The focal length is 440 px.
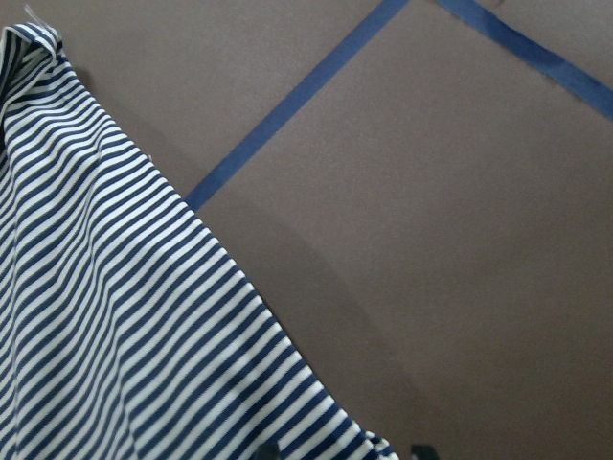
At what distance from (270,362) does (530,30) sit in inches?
6.87

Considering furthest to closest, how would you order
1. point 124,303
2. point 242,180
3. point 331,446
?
point 242,180, point 124,303, point 331,446

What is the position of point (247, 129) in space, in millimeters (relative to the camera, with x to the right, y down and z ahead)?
(-29, -48, 214)

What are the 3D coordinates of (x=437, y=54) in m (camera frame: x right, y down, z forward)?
(0.058, -0.078, 0.197)

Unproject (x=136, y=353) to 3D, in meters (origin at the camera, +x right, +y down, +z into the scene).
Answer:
(-0.068, 0.049, 0.175)

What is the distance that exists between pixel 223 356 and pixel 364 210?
0.269 feet

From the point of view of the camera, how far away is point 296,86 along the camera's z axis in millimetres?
212

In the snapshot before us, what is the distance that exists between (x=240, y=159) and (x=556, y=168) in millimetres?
135

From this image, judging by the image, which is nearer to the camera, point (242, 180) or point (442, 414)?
point (442, 414)

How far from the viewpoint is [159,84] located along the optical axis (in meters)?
0.23

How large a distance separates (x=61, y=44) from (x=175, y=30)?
0.209 ft

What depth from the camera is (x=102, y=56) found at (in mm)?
252

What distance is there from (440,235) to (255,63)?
4.92 inches

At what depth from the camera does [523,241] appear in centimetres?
16.9

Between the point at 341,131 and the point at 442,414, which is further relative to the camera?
the point at 341,131

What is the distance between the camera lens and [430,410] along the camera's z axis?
0.16 meters

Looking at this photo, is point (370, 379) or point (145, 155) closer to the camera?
point (370, 379)

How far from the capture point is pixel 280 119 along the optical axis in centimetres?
21.0

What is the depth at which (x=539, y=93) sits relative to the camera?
181 mm

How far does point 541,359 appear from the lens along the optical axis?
15.7 cm

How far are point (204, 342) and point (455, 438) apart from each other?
0.322 feet

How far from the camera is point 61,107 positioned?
9.13 inches

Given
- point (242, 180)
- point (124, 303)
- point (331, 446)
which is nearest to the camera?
point (331, 446)
